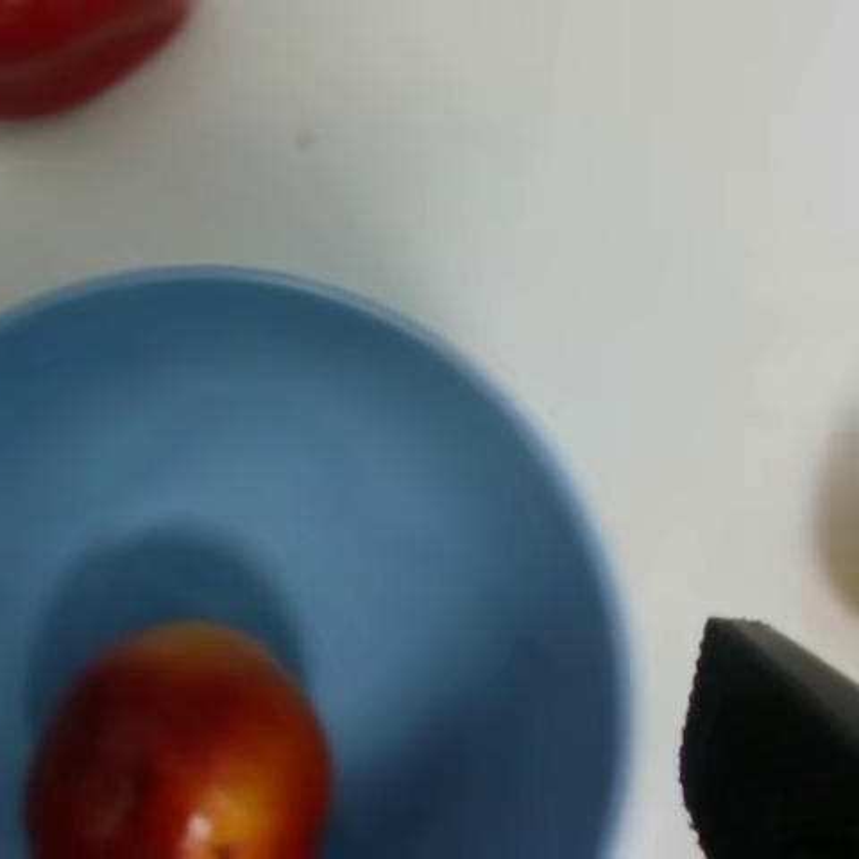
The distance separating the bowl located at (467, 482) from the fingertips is 16.7 centimetres.
